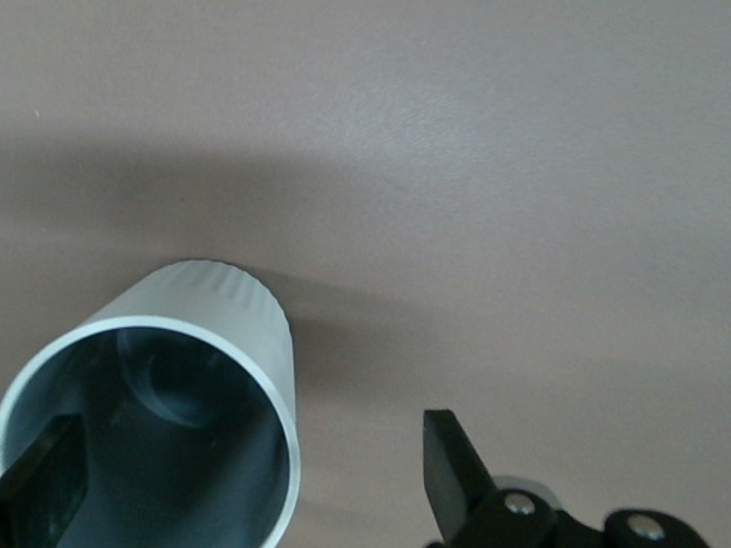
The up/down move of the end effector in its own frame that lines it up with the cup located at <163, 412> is 0.025 m down.
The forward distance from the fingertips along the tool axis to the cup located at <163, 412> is 0.059 m.
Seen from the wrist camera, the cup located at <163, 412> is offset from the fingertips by 0.039 m left.
